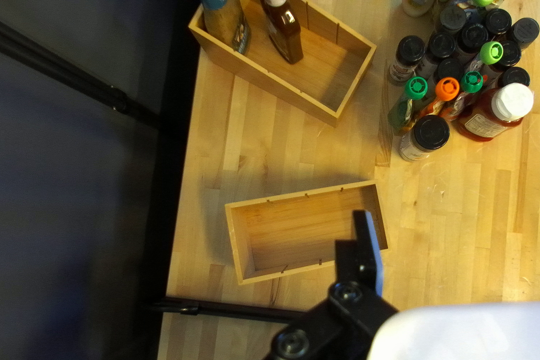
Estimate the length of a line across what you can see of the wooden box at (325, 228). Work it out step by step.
Physical size ~ 26.3 cm
Endpoints: (231, 244), (382, 219)
Size in pixels = sqrt((382 - 231)**2 + (244 - 219)**2) = 153 px
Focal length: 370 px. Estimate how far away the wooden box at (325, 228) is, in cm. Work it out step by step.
Depth = focal length * physical size / size in pixels = 370 * 26.3 / 153 = 63.6 cm
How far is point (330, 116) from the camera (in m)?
0.63
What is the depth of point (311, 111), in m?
0.66
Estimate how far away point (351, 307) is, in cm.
10.0
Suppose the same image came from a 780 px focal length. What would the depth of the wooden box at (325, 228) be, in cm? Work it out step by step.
Depth = focal length * physical size / size in pixels = 780 * 26.3 / 153 = 134.1 cm
